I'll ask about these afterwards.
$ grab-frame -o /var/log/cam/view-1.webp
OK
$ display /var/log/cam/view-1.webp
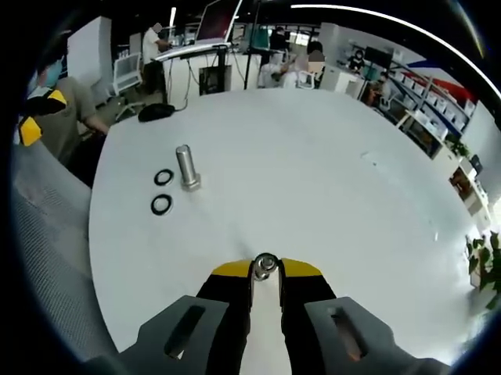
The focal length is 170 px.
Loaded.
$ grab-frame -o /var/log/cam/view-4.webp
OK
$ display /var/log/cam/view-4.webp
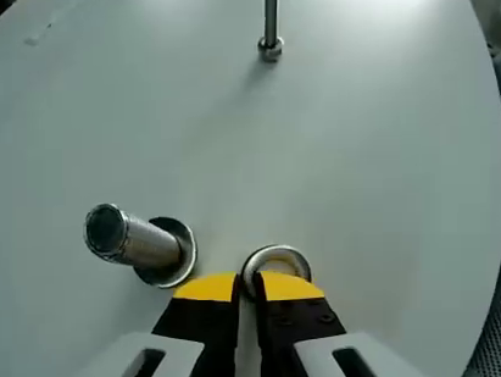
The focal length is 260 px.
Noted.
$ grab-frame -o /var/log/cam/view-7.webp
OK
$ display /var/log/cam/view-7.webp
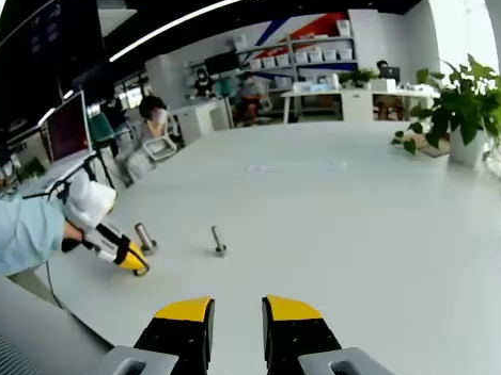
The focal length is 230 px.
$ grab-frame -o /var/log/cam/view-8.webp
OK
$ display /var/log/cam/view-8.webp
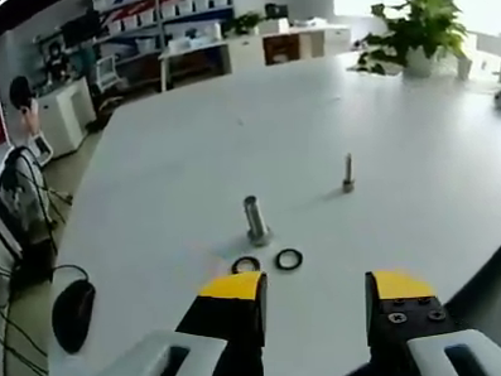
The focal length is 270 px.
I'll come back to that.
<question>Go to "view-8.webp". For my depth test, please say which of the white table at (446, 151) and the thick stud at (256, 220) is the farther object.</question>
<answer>white table</answer>
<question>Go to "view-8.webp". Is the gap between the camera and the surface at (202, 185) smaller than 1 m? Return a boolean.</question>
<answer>True</answer>
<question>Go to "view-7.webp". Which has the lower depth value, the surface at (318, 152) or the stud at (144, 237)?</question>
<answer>stud at (144, 237)</answer>
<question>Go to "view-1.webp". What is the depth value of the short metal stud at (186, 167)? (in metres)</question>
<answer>0.195</answer>
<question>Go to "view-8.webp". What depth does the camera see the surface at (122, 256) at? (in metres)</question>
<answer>0.366</answer>
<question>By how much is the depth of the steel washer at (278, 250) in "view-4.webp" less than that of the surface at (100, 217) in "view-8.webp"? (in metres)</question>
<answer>0.325</answer>
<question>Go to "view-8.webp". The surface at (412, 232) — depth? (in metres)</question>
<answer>0.297</answer>
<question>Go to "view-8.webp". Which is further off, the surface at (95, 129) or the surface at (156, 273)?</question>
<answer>surface at (95, 129)</answer>
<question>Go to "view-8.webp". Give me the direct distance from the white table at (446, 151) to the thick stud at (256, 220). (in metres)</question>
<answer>0.391</answer>
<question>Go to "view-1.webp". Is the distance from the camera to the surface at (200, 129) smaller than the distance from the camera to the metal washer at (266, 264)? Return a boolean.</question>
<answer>False</answer>
